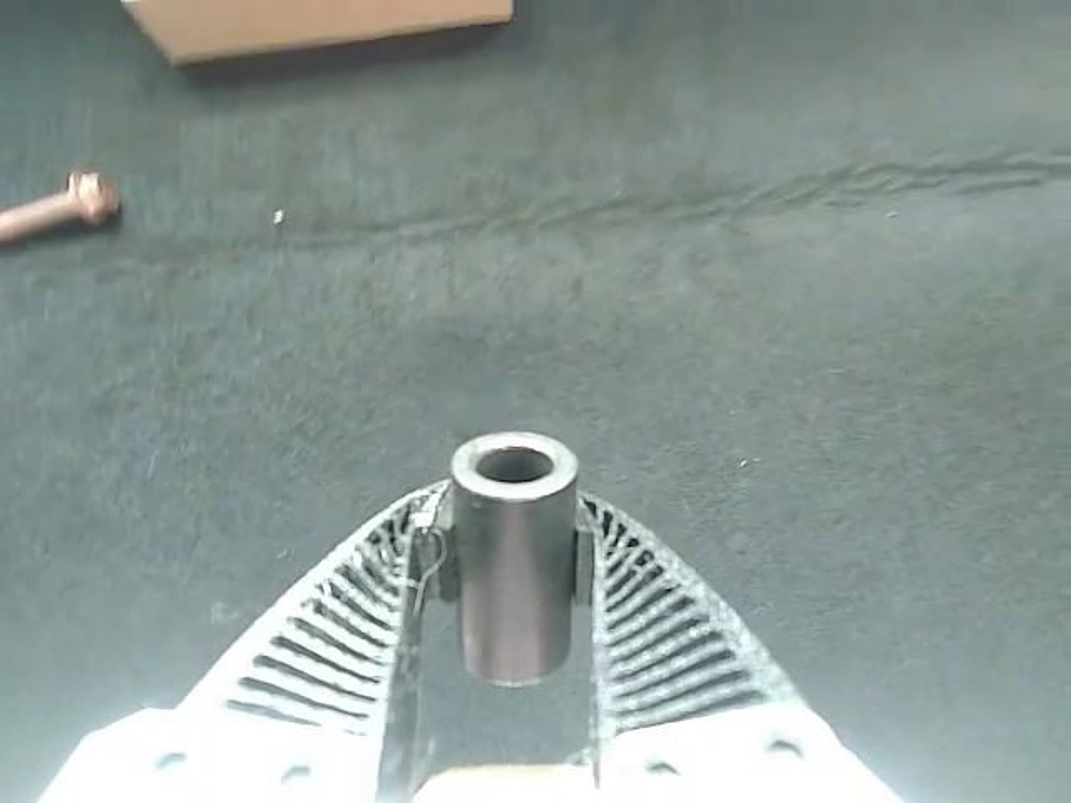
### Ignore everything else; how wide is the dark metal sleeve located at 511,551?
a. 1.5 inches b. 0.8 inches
b

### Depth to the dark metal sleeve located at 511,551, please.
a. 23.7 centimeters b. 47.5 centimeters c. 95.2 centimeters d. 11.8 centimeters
d

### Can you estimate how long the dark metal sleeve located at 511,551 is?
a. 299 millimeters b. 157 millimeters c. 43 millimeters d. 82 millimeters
c

